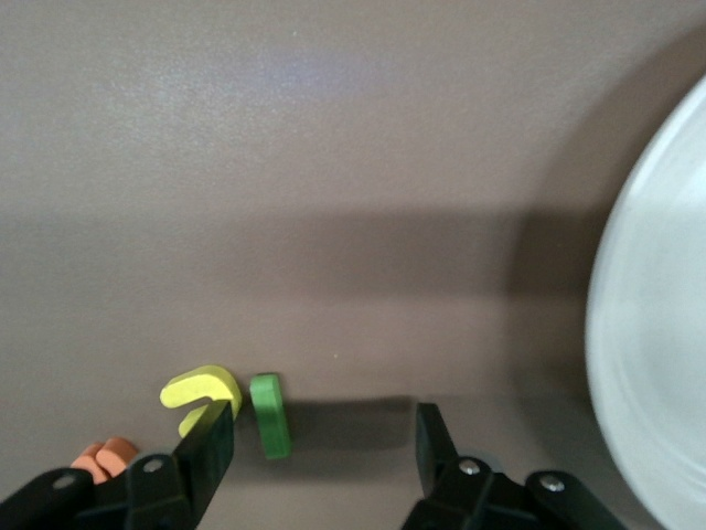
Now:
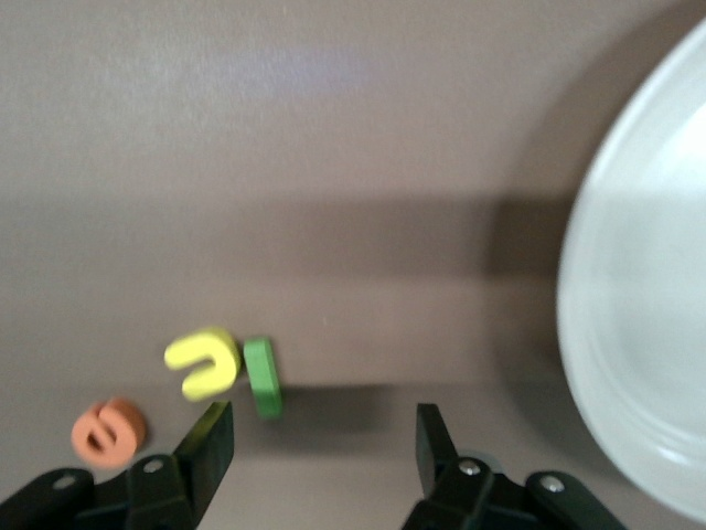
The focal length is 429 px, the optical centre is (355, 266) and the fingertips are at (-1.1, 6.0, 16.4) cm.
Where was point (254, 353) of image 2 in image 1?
[260, 390]
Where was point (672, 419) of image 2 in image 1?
out of view
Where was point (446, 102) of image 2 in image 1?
[462, 125]
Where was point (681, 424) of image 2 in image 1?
out of view
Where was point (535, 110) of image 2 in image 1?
[557, 133]
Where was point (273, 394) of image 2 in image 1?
[279, 431]
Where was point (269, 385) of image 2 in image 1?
[276, 421]
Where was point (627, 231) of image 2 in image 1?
[664, 246]
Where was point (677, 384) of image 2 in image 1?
out of view
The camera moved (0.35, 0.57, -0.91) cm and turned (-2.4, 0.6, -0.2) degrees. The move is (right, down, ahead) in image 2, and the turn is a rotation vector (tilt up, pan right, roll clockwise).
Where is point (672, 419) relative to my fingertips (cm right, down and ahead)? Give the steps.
Match in image 1: out of view, so can't triangulate
Depth ~ 16.3 cm
Right of the camera ~ 12.2 cm
Down from the camera ~ 5.9 cm
From the fingertips = (right, down, depth) - fingertips = (12.2, 5.9, 16.3) - (-1.1, 6.0, 16.4) = (13.3, -0.1, -0.1) cm
Between the fingers? no
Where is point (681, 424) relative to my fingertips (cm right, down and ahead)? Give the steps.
Match in image 1: out of view, so can't triangulate
Depth ~ 16.4 cm
Right of the camera ~ 12.6 cm
Down from the camera ~ 6.1 cm
From the fingertips = (right, down, depth) - fingertips = (12.6, 6.1, 16.4) - (-1.1, 6.0, 16.4) = (13.7, 0.1, 0.0) cm
Between the fingers? no
